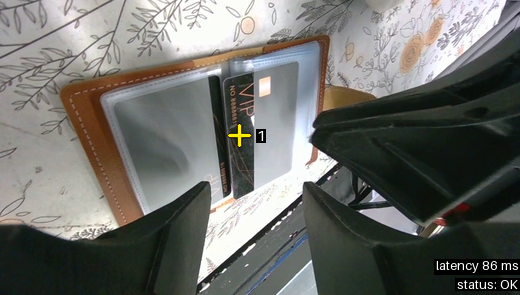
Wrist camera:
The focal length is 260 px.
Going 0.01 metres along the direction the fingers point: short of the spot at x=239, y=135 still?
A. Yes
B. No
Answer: A
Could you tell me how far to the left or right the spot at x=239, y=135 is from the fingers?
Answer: left 0.011 metres
